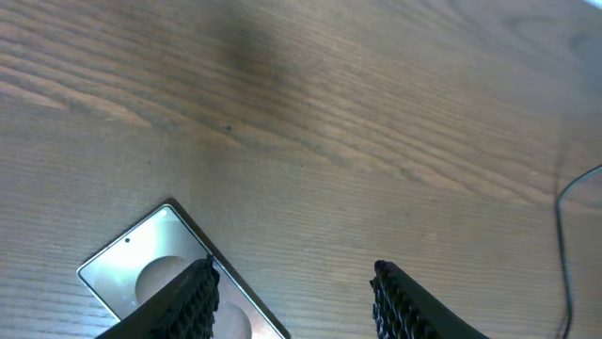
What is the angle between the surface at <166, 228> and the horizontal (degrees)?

4 deg

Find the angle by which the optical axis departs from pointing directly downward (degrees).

20 deg

